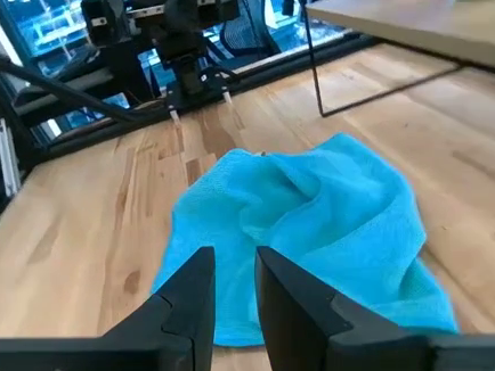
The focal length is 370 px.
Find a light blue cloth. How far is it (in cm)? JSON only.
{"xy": [319, 204], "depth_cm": 30.1}
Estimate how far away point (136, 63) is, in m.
1.002
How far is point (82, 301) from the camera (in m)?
0.354
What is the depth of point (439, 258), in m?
0.264
